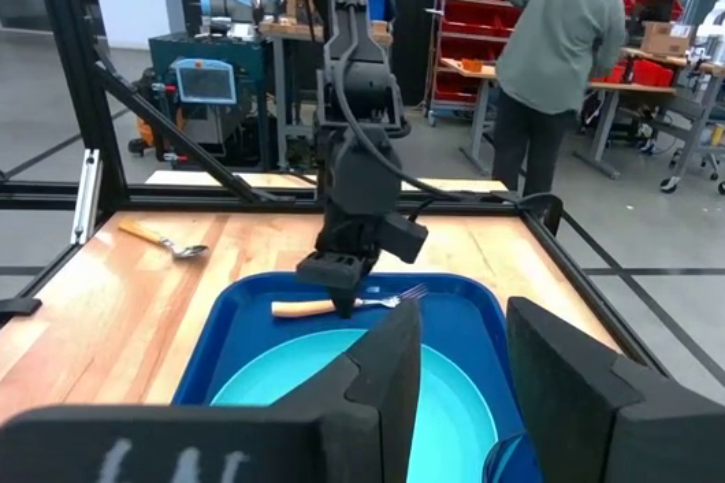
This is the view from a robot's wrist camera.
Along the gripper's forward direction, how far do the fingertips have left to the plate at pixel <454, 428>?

Still 22.0 cm.

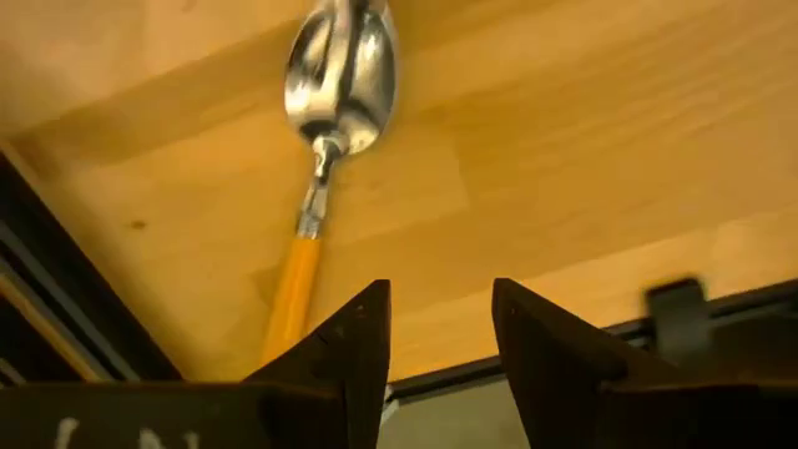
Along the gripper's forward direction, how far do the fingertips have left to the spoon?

Still 7.0 cm.

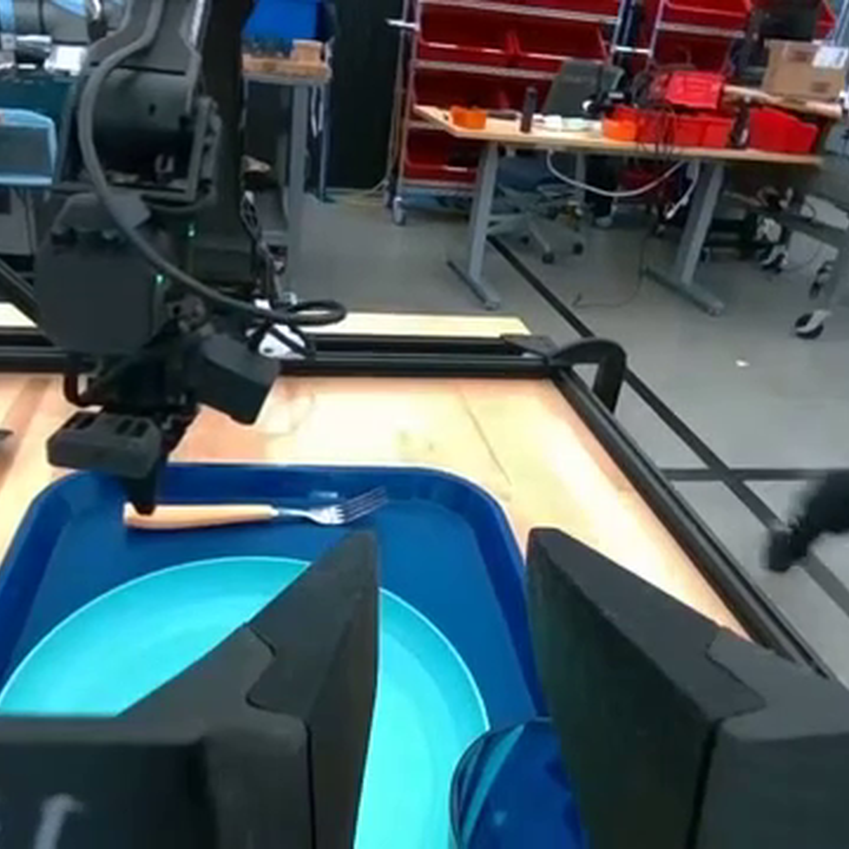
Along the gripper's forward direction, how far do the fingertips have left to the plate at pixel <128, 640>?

Still 28.2 cm.

